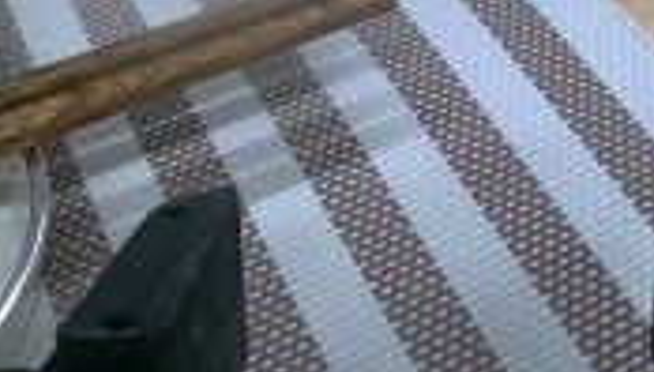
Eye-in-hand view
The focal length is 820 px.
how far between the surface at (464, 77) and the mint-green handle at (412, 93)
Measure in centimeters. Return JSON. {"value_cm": null}
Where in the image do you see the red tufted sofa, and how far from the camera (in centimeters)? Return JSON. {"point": null, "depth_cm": null}
